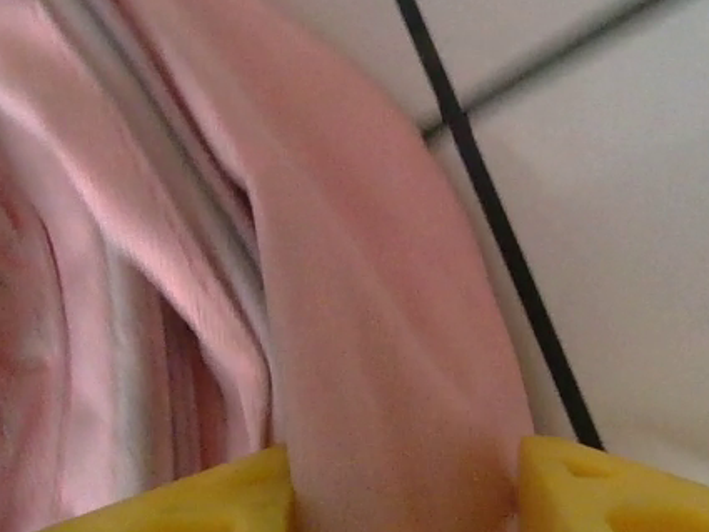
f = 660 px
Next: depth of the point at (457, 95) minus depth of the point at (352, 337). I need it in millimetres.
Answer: 23
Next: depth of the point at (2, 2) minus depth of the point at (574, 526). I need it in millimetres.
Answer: 47
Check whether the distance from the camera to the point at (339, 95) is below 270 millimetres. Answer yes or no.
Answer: Yes
